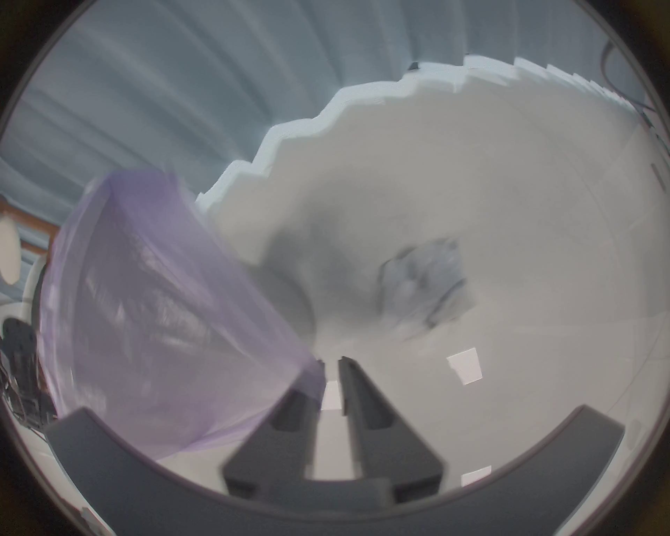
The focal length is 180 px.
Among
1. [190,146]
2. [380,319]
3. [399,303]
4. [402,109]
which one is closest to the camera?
[399,303]

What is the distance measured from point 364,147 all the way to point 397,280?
0.236 m

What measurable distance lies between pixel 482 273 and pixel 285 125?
516 millimetres

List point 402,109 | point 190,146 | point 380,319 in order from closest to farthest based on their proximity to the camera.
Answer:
point 380,319, point 402,109, point 190,146

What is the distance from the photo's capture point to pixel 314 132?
33.1cm

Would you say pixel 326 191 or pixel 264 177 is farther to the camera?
pixel 264 177

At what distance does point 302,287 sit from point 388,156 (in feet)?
0.781

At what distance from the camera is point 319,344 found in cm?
22.5

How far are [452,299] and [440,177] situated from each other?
0.607 feet

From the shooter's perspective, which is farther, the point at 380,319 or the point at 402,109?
the point at 402,109

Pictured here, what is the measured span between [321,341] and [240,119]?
0.460 meters

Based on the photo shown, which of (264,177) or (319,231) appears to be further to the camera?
(264,177)

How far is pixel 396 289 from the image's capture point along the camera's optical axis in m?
0.178

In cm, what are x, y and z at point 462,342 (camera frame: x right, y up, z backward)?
(13.5, -7.8, -15.6)

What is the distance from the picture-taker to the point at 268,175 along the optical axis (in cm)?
35.4

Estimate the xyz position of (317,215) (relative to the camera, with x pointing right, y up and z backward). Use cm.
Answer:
(-2.6, 8.4, -27.7)

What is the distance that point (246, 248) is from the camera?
0.328m

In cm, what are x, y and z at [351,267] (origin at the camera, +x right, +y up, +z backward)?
(2.2, 0.2, -23.6)

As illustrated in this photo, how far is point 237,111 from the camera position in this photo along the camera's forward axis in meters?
0.278

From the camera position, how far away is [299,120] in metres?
0.364

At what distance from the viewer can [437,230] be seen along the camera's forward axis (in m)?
0.196

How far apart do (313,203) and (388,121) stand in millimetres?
208

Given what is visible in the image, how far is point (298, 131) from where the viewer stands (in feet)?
1.155
